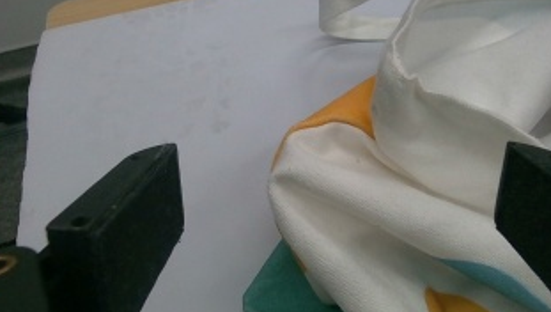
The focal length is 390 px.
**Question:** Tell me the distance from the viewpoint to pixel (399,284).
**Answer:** 15.8 cm

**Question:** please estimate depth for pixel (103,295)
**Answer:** 6.9 cm

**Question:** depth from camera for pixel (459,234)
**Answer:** 13.9 cm

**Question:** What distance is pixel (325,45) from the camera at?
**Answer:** 31.3 cm

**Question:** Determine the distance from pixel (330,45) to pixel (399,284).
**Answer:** 21.0 cm

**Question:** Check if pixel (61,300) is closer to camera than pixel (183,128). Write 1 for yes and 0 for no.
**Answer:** 1

